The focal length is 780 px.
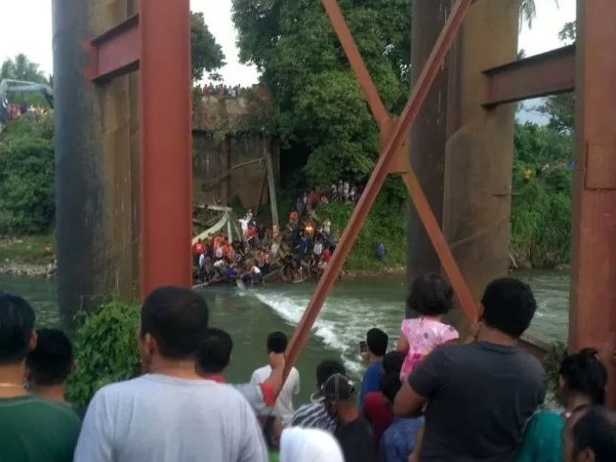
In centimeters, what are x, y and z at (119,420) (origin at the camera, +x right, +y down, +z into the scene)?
(-49, 49, 202)

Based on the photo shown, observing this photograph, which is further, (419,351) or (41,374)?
(419,351)

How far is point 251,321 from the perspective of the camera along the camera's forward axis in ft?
58.6

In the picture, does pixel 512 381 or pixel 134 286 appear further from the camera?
pixel 134 286

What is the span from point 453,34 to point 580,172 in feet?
3.85

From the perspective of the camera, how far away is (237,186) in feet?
102

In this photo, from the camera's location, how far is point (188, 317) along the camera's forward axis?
7.14 ft

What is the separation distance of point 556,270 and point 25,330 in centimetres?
3006

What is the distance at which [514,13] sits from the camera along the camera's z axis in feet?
25.3

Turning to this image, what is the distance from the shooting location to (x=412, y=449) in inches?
127

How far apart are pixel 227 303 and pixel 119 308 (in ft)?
51.7

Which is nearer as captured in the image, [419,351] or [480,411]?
[480,411]

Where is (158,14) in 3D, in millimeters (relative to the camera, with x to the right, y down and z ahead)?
(-882, -1279, 4625)

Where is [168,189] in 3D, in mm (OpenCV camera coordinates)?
(-842, -247, 4727)

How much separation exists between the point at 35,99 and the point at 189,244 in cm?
3698

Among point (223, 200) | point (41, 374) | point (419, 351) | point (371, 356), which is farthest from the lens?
point (223, 200)

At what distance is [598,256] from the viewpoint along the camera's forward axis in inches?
169

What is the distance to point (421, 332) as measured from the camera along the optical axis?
352cm

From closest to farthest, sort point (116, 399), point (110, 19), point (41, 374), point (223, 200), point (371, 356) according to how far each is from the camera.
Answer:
point (116, 399)
point (41, 374)
point (371, 356)
point (110, 19)
point (223, 200)

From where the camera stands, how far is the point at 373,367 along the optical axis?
4.24 meters

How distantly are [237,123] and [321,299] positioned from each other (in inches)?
1021

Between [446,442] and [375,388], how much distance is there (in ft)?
4.56

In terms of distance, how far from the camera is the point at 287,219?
29994 mm
